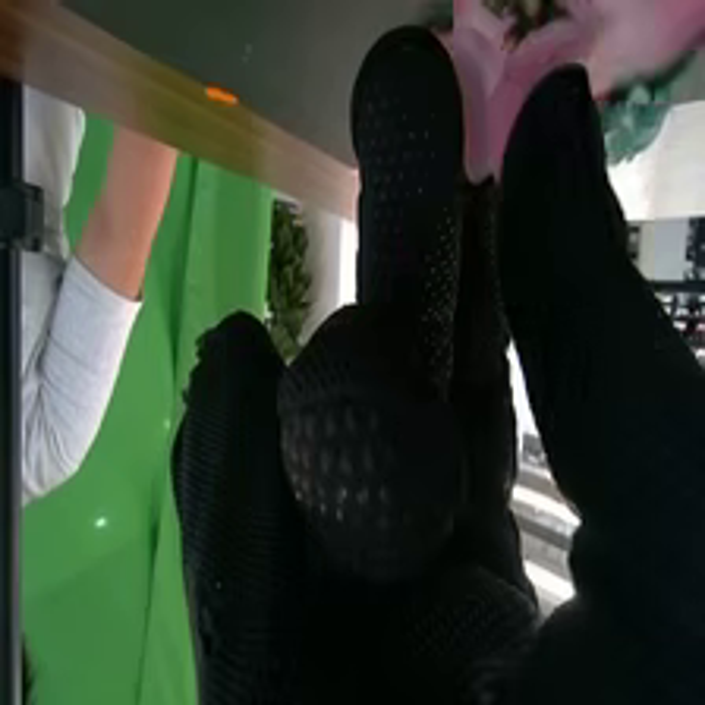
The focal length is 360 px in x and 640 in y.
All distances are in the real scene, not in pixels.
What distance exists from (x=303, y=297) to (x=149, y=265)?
1245mm

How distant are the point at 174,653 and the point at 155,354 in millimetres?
569

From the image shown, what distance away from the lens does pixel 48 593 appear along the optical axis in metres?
0.914

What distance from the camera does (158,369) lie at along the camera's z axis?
109.9cm

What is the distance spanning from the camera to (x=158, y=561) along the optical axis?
3.710 ft

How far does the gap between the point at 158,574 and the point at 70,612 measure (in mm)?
226

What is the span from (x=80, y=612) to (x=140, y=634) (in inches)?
7.26

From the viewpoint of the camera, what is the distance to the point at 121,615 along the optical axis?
1063 mm

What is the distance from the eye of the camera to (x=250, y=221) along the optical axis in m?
1.258

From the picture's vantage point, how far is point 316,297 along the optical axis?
2.333 meters

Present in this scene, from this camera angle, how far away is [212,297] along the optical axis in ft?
3.921

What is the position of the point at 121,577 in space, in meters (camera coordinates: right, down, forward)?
(-0.702, 0.382, 1.056)

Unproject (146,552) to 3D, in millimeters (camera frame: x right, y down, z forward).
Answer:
(-658, 357, 1111)

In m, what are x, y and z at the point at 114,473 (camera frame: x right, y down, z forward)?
(-0.695, 0.200, 1.019)

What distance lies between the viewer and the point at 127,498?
1053 millimetres

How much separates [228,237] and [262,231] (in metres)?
0.132

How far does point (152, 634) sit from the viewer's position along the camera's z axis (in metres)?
1.128

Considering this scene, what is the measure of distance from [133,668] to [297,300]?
1394 mm
